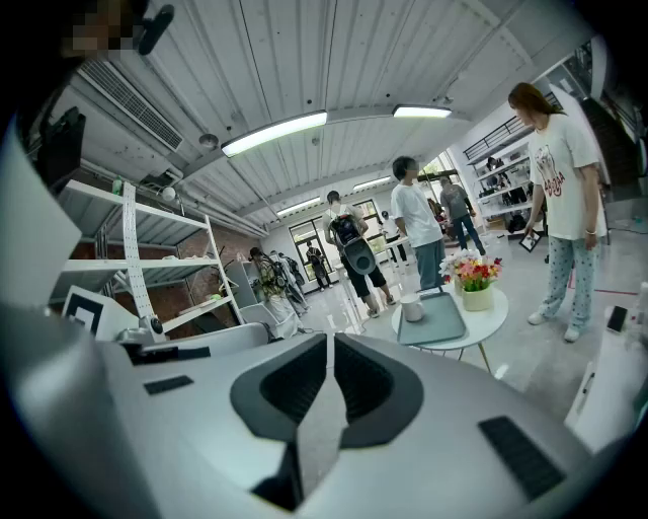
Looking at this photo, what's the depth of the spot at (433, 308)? 579 millimeters
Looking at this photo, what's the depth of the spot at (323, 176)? 3512 millimeters
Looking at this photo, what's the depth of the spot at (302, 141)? 2094 millimeters
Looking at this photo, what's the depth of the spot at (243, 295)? 2217 millimeters
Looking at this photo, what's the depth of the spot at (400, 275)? 3361 millimeters
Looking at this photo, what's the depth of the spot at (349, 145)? 2592 millimeters
